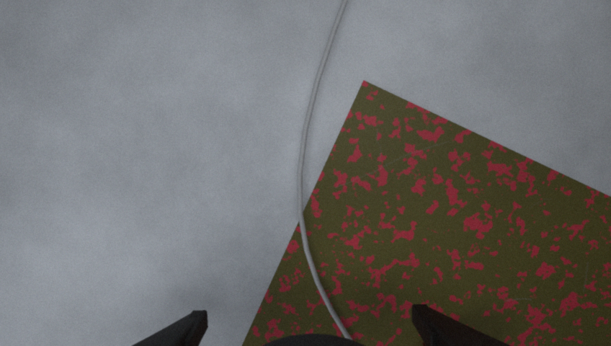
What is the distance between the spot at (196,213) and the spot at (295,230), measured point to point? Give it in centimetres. ~6.0 cm.
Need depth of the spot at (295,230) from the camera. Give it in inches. ~7.9 in.
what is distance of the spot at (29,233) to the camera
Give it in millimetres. ~198 mm.
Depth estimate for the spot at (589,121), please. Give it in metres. ~0.196 m.
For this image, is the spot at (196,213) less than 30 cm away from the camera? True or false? True.
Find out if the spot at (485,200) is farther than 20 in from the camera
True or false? False.
